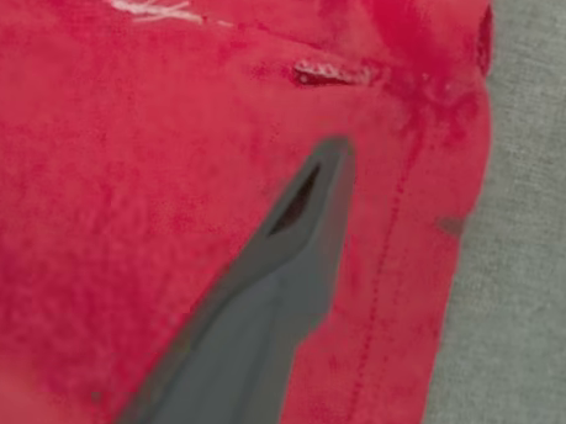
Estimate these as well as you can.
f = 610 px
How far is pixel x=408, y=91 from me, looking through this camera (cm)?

13.7 cm

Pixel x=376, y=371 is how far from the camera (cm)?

15.8 cm

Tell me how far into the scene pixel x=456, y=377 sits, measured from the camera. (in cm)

15.9 cm

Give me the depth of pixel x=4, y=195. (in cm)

15.3 cm

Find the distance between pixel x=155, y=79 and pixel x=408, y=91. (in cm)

5.6 cm

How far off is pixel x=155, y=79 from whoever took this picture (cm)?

14.4 cm

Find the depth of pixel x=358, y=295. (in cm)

15.4 cm

